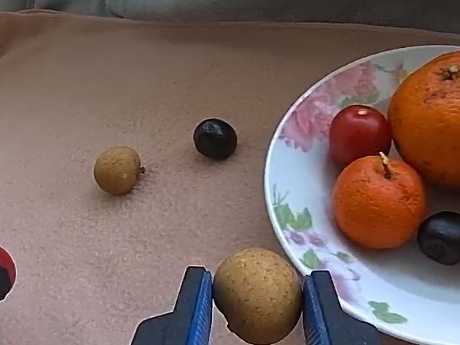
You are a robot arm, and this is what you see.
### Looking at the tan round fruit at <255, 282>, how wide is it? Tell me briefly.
2.3 cm or so.

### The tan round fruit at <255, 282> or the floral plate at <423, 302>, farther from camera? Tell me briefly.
The floral plate, it's more distant.

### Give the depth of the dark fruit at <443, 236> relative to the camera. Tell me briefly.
Roughly 17.5 cm.

